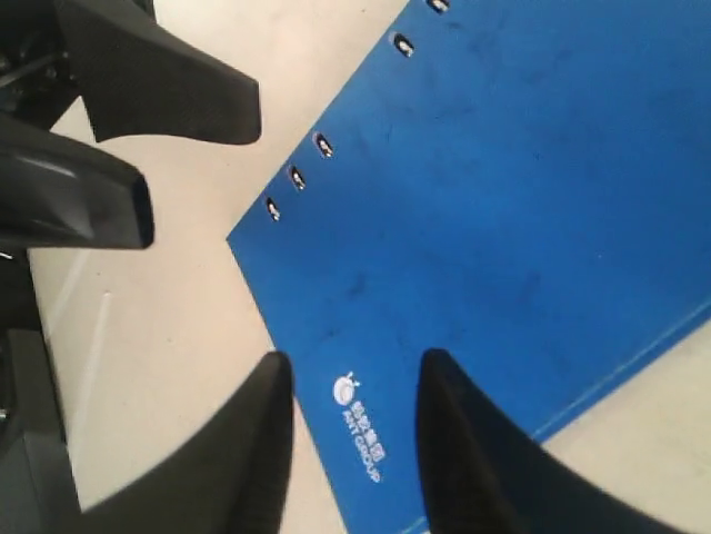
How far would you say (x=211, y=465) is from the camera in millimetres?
73

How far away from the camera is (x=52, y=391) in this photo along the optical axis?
410mm

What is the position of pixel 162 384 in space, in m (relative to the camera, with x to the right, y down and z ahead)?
(-0.109, 0.080, 0.316)

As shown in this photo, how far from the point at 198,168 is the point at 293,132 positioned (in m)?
0.095

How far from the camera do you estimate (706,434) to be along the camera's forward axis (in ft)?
0.435

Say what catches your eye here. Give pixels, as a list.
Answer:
- blue binder (532, 189)

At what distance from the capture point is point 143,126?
190 millimetres

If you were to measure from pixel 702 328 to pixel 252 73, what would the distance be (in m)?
0.278

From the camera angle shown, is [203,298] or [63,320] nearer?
[203,298]

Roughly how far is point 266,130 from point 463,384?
23.7 centimetres

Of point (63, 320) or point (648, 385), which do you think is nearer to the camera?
point (648, 385)

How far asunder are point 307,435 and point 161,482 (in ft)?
0.530

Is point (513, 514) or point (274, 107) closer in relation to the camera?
point (513, 514)

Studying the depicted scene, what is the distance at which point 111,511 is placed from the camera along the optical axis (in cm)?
6.2

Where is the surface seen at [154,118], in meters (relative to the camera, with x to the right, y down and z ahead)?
(-0.068, -0.043, 0.187)

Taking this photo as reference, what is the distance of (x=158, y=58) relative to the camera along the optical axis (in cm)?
17.3

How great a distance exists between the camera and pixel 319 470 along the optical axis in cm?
21.5

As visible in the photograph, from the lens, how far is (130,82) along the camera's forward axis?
180 millimetres
